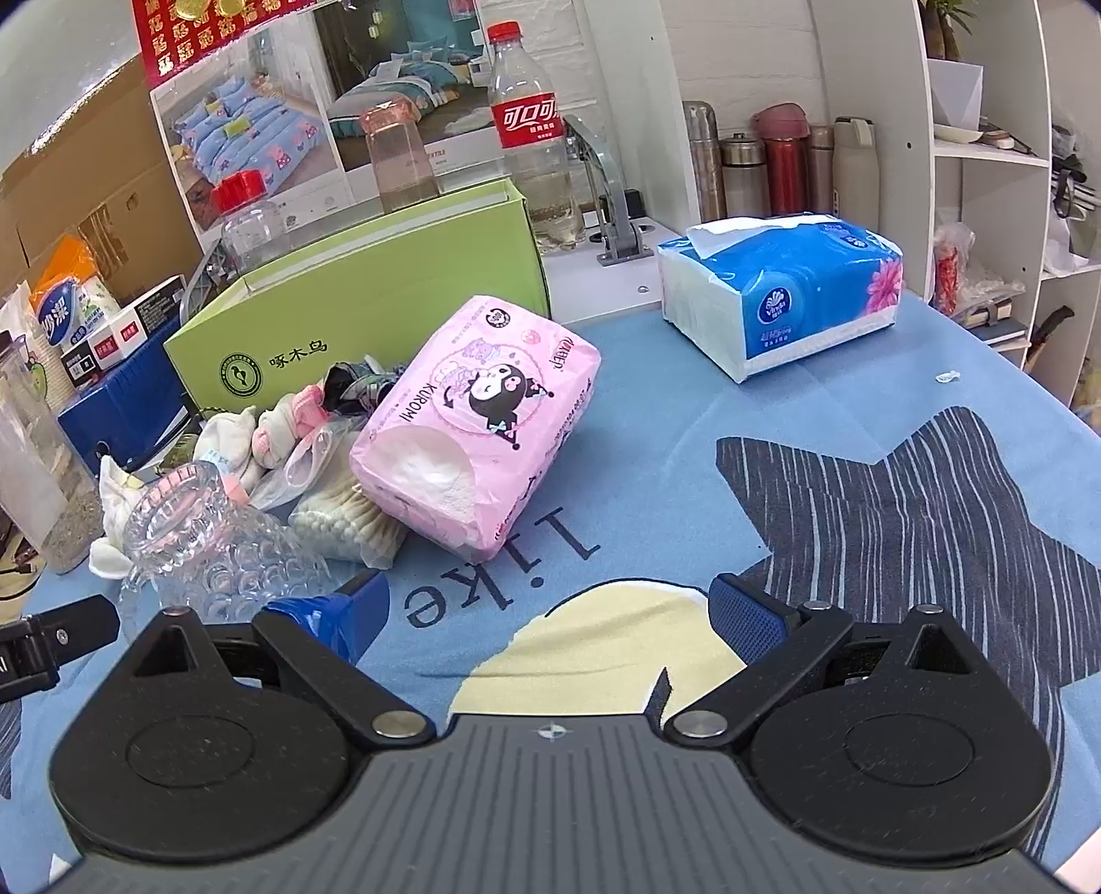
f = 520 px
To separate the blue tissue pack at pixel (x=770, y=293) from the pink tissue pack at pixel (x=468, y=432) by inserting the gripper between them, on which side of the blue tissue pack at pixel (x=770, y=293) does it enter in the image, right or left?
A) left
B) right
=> A)
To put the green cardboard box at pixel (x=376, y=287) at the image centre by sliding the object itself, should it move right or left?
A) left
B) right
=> B)
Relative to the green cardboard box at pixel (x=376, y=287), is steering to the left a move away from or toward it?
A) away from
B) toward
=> B)
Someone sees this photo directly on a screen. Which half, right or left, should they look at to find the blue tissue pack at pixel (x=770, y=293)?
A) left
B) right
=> B)
